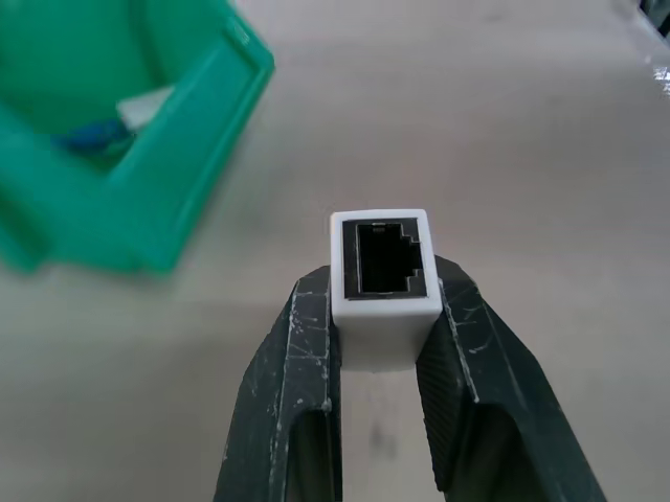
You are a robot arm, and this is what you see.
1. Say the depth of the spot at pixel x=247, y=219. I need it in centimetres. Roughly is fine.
16cm.
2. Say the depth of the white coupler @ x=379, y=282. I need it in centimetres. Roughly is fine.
8cm.
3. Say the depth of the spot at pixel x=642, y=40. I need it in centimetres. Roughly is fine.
25cm.
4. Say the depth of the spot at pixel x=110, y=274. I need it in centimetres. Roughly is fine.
15cm.
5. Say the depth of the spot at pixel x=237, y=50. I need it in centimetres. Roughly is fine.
17cm.
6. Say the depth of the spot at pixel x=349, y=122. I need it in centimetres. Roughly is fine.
20cm.
